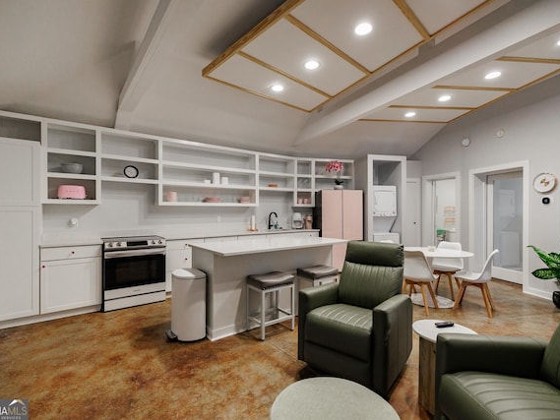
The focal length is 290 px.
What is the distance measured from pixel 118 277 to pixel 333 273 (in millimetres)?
2707

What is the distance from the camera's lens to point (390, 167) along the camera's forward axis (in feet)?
20.9

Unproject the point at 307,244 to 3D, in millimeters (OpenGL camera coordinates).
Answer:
(308, -383, -3204)

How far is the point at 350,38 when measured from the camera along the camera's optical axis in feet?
8.47

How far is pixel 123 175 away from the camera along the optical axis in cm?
433

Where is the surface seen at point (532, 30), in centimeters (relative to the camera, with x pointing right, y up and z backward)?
(206, 146, -234)

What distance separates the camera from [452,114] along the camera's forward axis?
4.88 metres

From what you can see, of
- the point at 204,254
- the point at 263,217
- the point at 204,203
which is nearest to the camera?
the point at 204,254

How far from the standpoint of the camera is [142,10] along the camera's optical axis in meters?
2.66

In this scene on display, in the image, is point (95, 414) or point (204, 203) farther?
point (204, 203)

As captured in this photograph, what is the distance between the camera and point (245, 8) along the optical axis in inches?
104

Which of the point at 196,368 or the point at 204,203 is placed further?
the point at 204,203

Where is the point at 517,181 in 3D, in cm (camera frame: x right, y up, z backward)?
(414, 50, -502)

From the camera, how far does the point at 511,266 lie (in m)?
5.15

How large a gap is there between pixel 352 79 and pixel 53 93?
11.9ft

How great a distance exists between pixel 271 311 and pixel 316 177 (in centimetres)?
355

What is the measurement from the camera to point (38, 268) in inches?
129

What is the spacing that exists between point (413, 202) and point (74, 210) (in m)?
6.30

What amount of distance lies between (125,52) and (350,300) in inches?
144

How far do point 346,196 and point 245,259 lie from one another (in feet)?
11.3

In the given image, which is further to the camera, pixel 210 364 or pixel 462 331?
pixel 210 364

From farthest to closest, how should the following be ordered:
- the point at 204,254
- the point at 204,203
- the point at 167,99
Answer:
the point at 204,203 > the point at 167,99 > the point at 204,254

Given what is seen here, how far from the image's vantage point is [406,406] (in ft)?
6.27
